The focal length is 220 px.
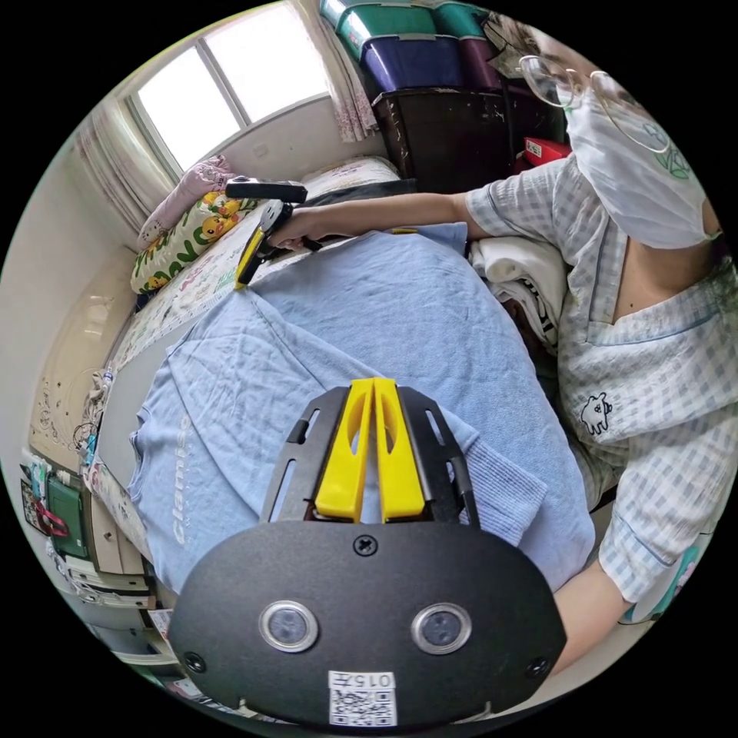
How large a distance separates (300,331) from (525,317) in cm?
47.4

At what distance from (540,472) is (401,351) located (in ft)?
0.711

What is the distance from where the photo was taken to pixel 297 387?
0.287 meters

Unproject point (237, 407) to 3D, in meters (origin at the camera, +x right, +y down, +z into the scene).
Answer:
(-0.217, 0.052, 0.307)

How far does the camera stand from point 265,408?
0.288m

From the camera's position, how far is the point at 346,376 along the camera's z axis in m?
0.275

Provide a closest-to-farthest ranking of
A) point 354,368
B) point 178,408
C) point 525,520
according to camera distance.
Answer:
point 525,520
point 354,368
point 178,408

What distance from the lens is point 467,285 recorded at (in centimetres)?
30.8

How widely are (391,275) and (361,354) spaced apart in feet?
0.520

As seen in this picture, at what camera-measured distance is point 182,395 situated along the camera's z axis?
379 millimetres

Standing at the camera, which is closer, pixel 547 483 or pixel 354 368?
pixel 547 483

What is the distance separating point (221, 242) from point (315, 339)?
4.737ft

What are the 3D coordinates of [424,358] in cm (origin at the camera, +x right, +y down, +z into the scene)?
(6.5, -2.0, 25.7)

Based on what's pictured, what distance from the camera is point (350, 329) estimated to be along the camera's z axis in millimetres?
311

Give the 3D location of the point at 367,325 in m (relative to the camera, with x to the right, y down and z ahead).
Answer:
(-0.005, -0.072, 0.306)

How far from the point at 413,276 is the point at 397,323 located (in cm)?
10.1

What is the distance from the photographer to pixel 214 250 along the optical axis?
1.009 metres

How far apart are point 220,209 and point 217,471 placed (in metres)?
1.856

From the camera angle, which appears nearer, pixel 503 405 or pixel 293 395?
pixel 503 405

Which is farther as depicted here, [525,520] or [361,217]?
[361,217]

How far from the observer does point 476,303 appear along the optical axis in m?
0.288

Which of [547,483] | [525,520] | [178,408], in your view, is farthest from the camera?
[178,408]

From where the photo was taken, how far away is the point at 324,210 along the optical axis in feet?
1.240
